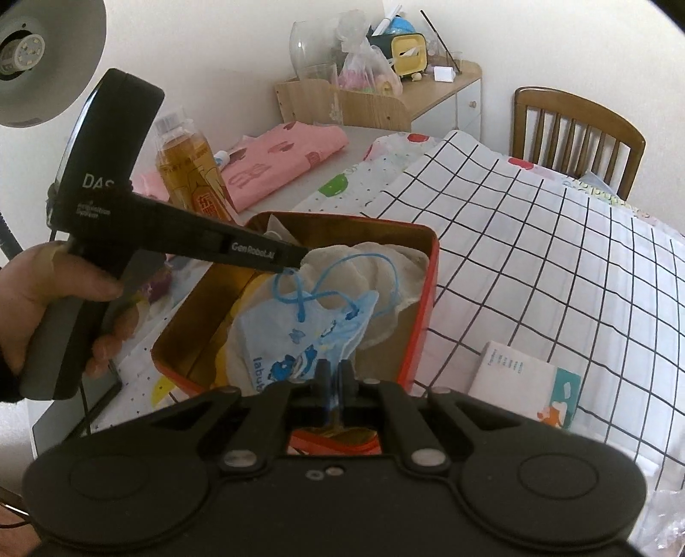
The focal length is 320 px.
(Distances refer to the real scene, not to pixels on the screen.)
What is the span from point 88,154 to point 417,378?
256mm

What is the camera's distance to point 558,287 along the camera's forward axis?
0.26m

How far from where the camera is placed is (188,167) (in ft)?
0.96

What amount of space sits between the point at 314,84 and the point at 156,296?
1.722 ft

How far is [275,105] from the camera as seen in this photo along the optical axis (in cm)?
68.6

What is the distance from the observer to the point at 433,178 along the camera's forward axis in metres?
0.40

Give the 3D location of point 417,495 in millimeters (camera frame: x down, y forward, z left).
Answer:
(36, 46, -14)

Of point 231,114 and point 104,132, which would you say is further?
point 231,114

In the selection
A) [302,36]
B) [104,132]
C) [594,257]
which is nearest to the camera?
[104,132]

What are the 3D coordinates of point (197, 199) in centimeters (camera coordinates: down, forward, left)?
(-10.4, 32.1, 15.6)

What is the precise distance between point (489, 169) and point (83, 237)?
477mm

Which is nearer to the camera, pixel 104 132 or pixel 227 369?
pixel 104 132

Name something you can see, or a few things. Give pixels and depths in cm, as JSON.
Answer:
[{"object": "small white carton", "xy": [527, 386], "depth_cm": 18.9}]

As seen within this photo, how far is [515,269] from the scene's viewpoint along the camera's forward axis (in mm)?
286

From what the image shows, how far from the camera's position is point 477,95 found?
818mm

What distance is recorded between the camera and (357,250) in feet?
0.78

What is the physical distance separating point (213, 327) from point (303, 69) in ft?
1.98

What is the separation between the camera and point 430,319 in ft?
0.87
